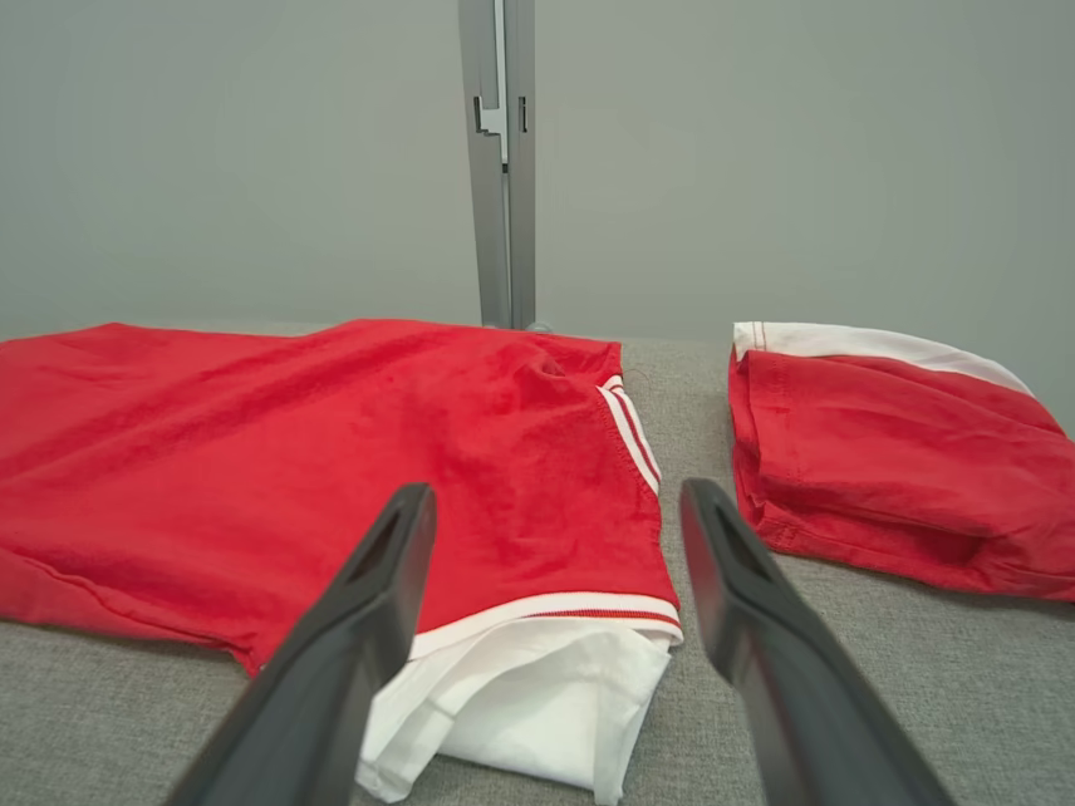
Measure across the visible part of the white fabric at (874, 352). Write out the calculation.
Real size ≈ 13.6 cm
Edge pixels: (735, 335), (1005, 368)
Size in the image = √((1005 − 735)² + (368 − 335)²) = 272 px
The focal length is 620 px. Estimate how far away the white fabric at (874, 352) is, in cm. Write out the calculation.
Distance from the camera = focal length × real size / size in the image = 620 × 13.6 / 272 = 31.0 cm
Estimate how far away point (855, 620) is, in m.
0.245
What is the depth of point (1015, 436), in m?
0.292
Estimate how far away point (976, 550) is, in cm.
24.9
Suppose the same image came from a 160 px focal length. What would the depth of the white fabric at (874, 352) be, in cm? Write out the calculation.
Distance from the camera = focal length × real size / size in the image = 160 × 13.6 / 272 = 8.0 cm
